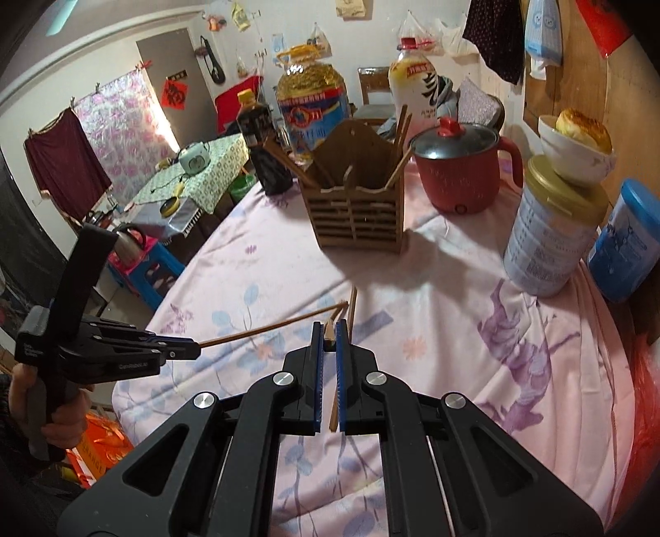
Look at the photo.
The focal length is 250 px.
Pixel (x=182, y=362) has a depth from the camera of 33.6 centimeters.
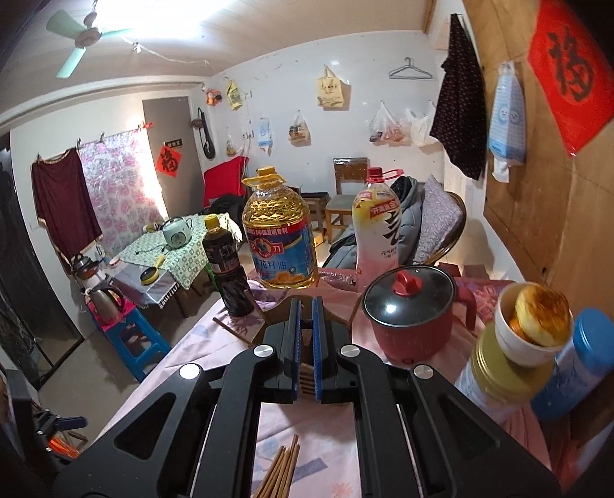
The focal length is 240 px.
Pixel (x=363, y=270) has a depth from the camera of 51.7 centimeters.
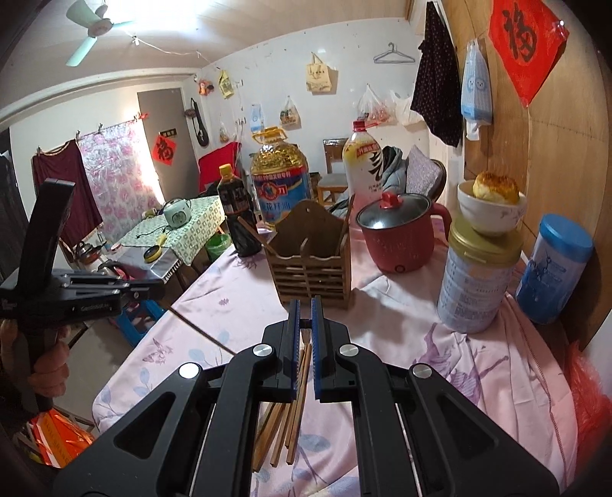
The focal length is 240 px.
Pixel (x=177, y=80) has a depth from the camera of 223.9 centimeters.
